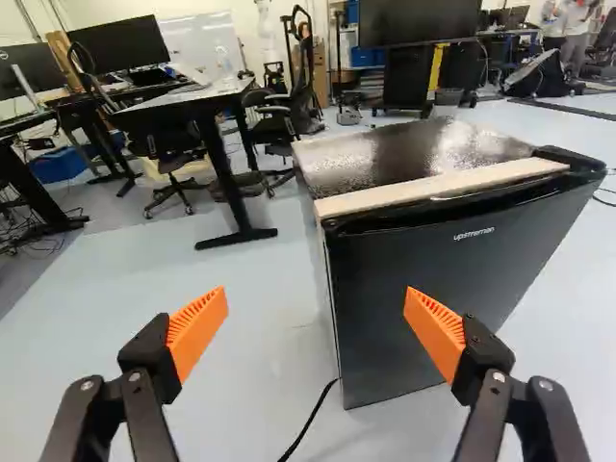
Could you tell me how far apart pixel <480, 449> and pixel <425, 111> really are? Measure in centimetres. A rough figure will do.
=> about 447 cm
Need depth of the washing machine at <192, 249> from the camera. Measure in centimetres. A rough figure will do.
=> washing machine not found
